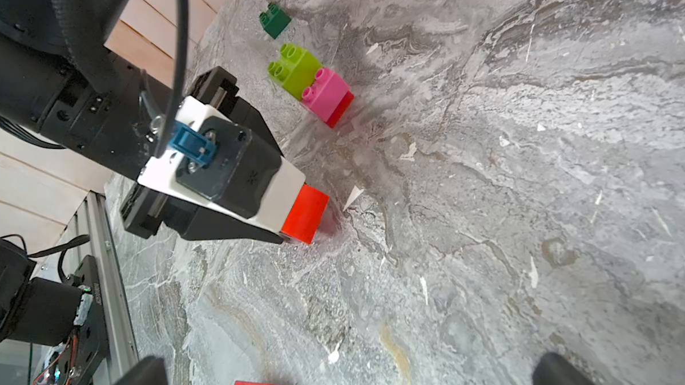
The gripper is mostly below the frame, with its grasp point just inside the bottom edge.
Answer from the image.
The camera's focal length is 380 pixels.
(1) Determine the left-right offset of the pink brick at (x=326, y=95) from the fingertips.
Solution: It's 2.4 centimeters left.
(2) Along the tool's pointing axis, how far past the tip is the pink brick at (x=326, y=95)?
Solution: That'd be 22.1 centimeters.
